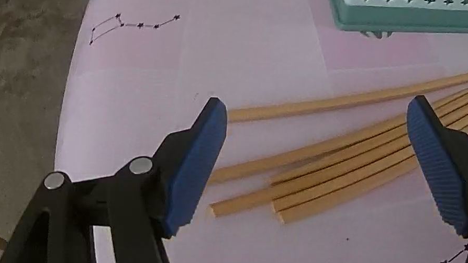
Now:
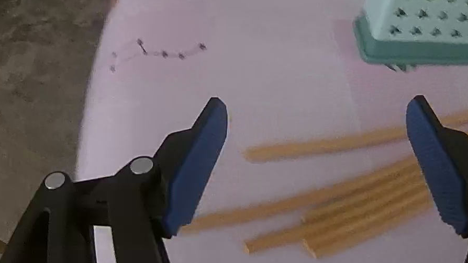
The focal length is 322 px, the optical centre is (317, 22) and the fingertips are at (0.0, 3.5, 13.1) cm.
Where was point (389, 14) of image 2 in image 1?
out of view
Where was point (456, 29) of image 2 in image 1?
out of view
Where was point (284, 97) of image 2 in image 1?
[257, 64]
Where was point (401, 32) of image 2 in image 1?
out of view
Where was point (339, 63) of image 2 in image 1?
[313, 31]
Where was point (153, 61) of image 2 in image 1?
[129, 32]
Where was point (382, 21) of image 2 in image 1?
out of view
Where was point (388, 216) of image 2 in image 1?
[361, 181]
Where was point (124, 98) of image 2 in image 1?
[102, 68]
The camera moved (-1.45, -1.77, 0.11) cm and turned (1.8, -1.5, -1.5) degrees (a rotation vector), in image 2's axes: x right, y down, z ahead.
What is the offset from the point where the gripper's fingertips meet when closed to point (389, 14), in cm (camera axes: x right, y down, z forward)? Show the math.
Match in image 1: out of view, so can't triangulate
Depth ≈ 22.6 cm
Right of the camera = (x − centre x) × depth / focal length = (389 − 317) × 22.6 / 322 = 5.1 cm
Down from the camera = (y − centre y) × depth / focal length = (14 − 22) × 22.6 / 322 = -0.6 cm
Offset = (right, down, depth) − fingertips = (5.1, -0.6, 22.6) − (0.0, 3.5, 13.1) = (5.1, -4.1, 9.5) cm
Between the fingers? no
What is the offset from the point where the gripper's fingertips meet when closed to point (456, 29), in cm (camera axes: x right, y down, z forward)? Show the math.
Match in image 1: out of view, so can't triangulate
Depth ≈ 24.1 cm
Right of the camera ≈ 11.1 cm
Down from the camera ≈ 0.6 cm
Offset = (right, down, depth) − fingertips = (11.1, 0.6, 24.1) − (0.0, 3.5, 13.1) = (11.1, -2.9, 11.0) cm
Between the fingers? no
